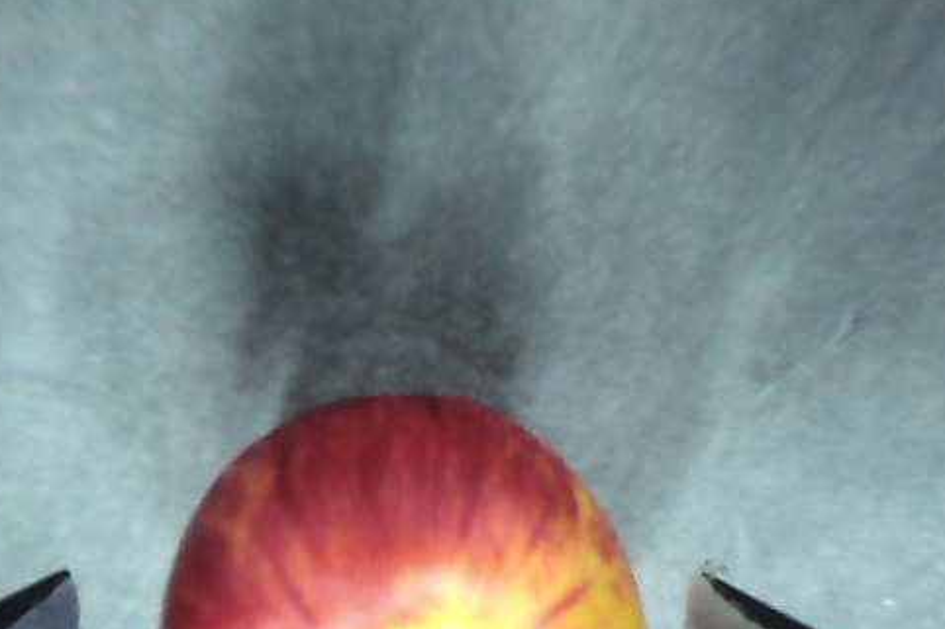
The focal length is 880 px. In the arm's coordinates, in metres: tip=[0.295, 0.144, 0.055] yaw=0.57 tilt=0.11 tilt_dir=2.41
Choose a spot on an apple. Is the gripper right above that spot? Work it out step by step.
Apple: pixel (402, 628)
Spot straight below the gripper: (393, 594)
Error right in the image ~ 0.002 m
Error up in the image ~ 0.005 m, after correcting for the viewing angle (in raw pixels, the point is below the landing spot)
Image right, in the arm's axes = (cos(yaw), sin(yaw)) = (cos(0.57), sin(0.57)) = (0.842, 0.540)
Image up, in the arm's axes = (-sin(yaw), cos(yaw)) = (-0.540, 0.842)
Move = error right * image right + error up * image up = 0.002 * (0.842, 0.540) + 0.005 * (-0.540, 0.842) = (-0.001, 0.005) m
Goal = tip + move = (0.295, 0.144) + (-0.001, 0.005) = (0.294, 0.149) m
Length of the move = sqrt((-0.001)**2 + 0.005**2) = 0.005 m
Lined up (within 0.02 m)? 0.005 < 0.02, so yes
